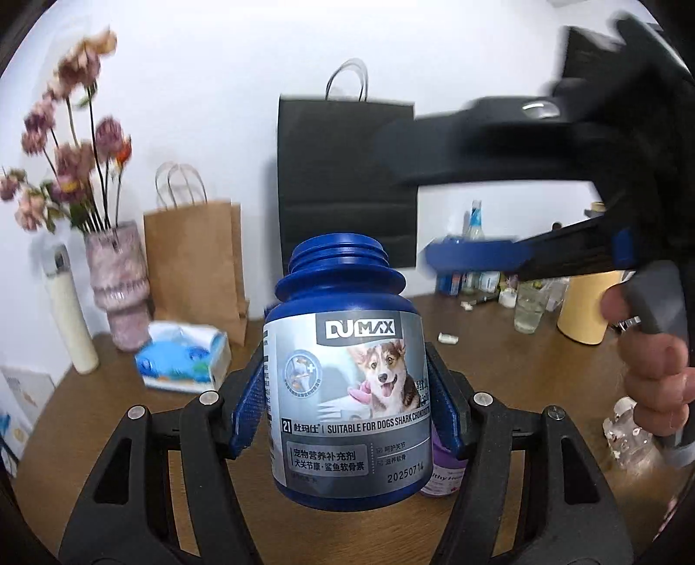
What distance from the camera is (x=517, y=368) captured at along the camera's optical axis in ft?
1.216

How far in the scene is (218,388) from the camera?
1.083 feet

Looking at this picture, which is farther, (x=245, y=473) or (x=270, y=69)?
(x=270, y=69)

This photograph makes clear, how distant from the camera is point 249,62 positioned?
1.295ft

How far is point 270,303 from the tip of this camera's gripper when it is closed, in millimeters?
473

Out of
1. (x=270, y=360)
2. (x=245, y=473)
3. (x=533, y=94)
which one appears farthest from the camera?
(x=533, y=94)

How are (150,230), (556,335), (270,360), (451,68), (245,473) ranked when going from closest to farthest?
(270,360) → (245,473) → (150,230) → (556,335) → (451,68)

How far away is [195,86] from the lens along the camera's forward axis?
375 millimetres

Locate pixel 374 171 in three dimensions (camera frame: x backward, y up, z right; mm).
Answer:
(-432, 180, 49)

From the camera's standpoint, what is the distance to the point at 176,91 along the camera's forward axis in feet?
1.189

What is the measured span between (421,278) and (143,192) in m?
0.697

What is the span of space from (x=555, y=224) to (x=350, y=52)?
87.9cm

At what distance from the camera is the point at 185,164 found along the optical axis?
42.5 centimetres

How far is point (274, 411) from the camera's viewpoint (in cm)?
7.9

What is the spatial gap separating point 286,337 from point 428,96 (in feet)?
2.299

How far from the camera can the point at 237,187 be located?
0.477 meters

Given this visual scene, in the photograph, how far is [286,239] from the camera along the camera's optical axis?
17.01 inches

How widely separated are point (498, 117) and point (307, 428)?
0.320 ft

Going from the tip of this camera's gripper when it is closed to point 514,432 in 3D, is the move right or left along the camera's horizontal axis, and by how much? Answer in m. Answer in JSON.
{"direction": "right", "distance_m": 0.051}

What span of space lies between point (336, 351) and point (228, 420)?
40 millimetres

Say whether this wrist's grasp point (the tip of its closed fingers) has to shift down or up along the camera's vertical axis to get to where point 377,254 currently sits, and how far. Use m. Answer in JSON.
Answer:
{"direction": "up", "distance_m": 0.044}

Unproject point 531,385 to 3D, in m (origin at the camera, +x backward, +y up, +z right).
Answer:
(-0.323, -0.172, 0.294)

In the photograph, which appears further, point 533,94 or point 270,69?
point 533,94

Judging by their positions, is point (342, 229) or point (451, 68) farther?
point (451, 68)

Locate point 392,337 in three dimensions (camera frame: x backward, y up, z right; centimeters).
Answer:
(-8.3, -1.9, 1.5)

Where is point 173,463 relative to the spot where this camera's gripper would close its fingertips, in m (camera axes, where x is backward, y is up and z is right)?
(-0.068, -0.174, -0.193)

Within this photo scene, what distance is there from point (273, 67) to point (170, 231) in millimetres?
390
